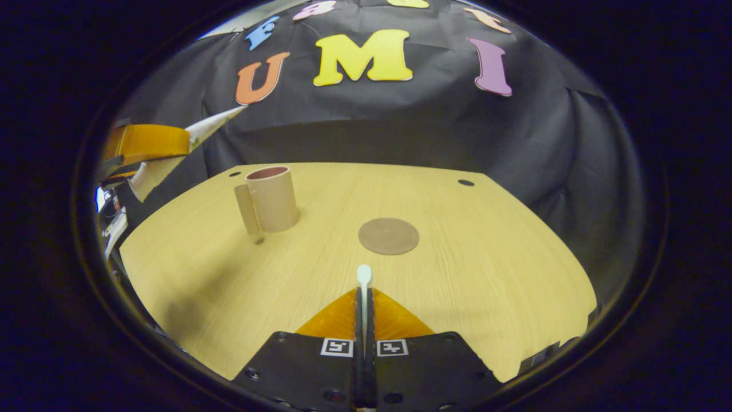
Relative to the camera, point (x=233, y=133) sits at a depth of 617 millimeters.
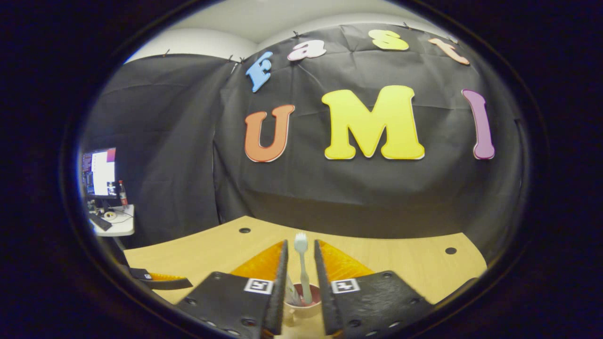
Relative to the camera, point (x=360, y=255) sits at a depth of 394 millimeters.
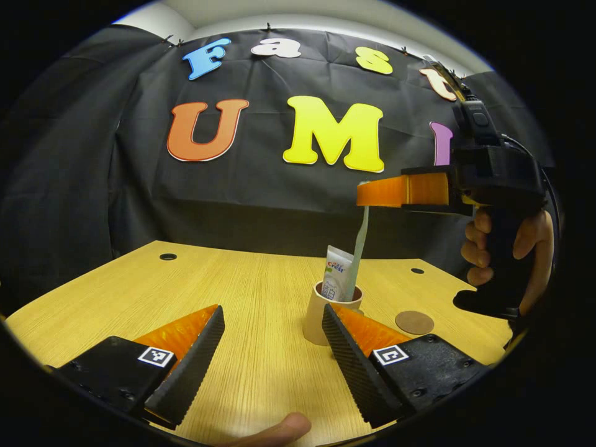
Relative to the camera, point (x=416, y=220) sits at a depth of 681 millimeters.
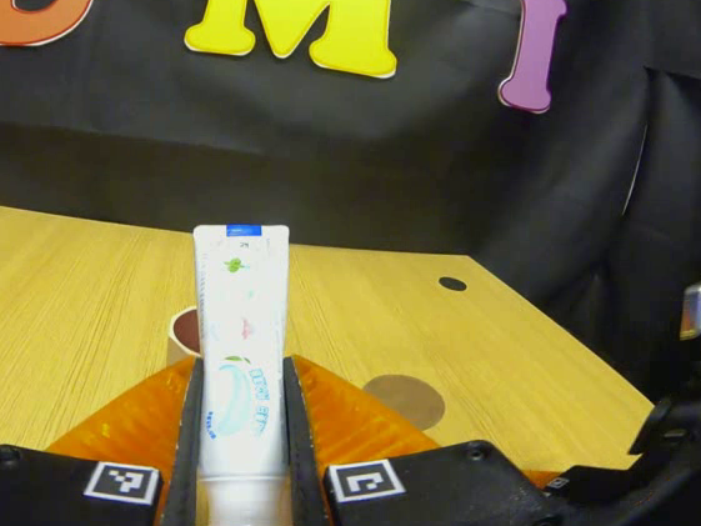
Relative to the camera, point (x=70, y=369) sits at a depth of 270 millimeters.
